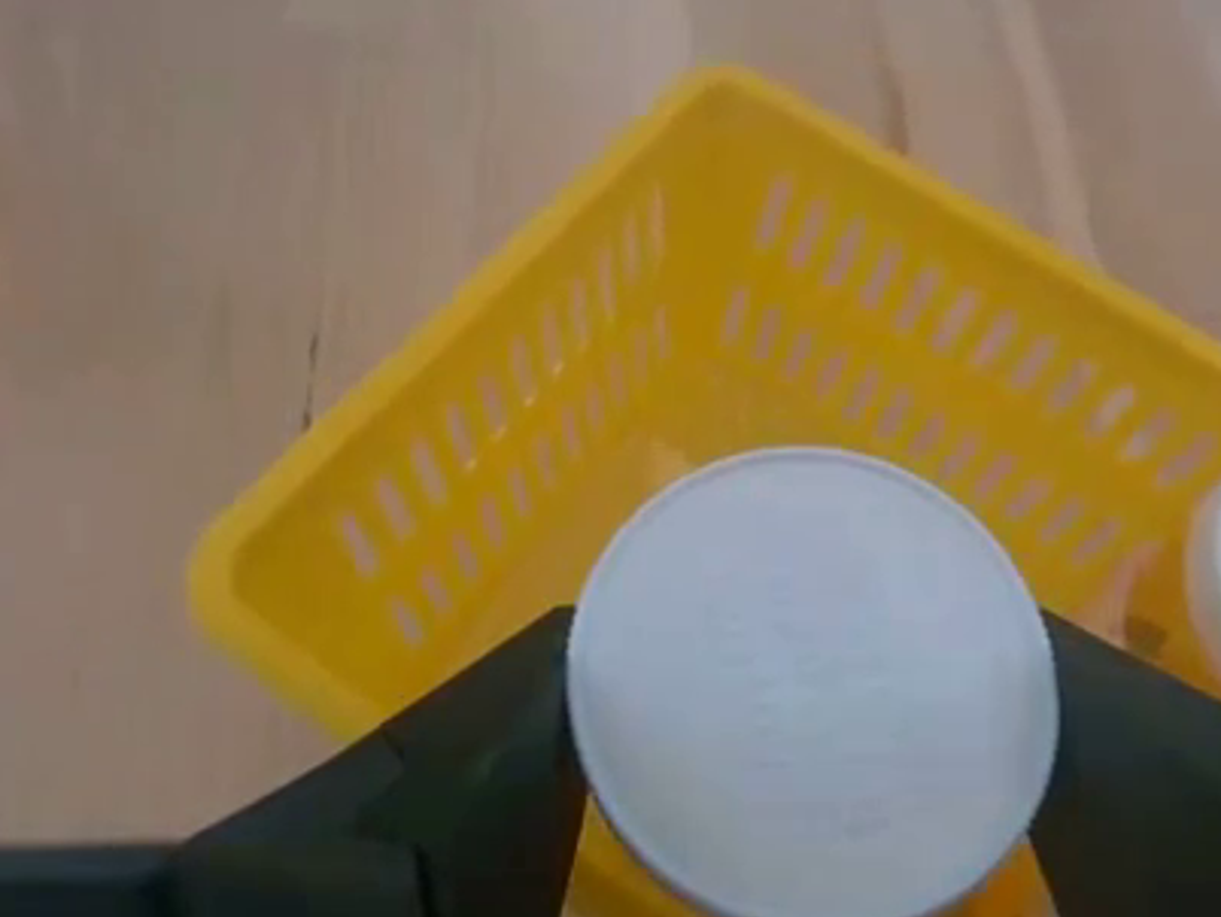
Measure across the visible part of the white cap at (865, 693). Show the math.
True size ≈ 4.4 cm
Endpoints: (569, 693), (1055, 693)
Size in pixels = 1055 − 569 = 486 px
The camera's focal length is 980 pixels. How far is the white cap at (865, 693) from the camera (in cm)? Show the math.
Depth = focal length × true size / size in pixels = 980 × 4.4 / 486 = 8.9 cm
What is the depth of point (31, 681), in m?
0.15
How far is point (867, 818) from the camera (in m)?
0.08
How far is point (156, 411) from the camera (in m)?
0.17
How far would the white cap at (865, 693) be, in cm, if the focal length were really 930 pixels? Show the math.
Depth = focal length × true size / size in pixels = 930 × 4.4 / 486 = 8.4 cm
